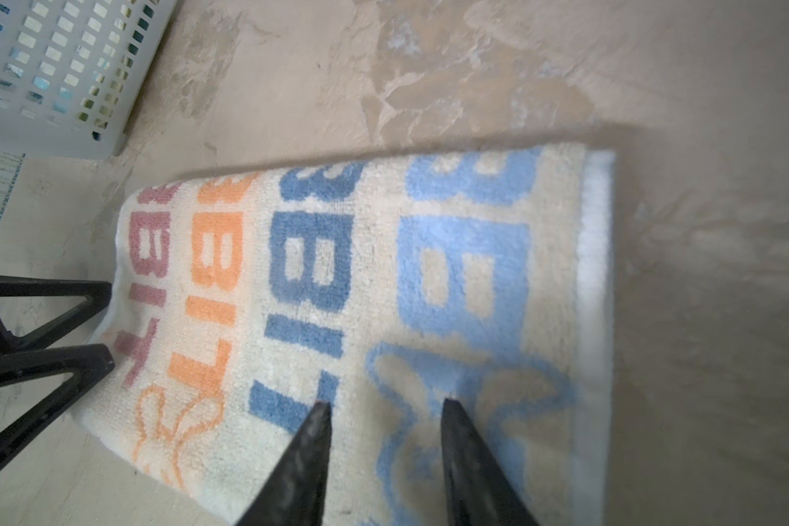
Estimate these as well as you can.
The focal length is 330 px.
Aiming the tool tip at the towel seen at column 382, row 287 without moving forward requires 0.0 centimeters to the right and 2.3 centimeters up.
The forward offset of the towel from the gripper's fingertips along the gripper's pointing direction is 3.0 centimeters.
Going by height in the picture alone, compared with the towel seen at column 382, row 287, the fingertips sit lower.
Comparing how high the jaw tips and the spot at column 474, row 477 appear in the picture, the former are higher.
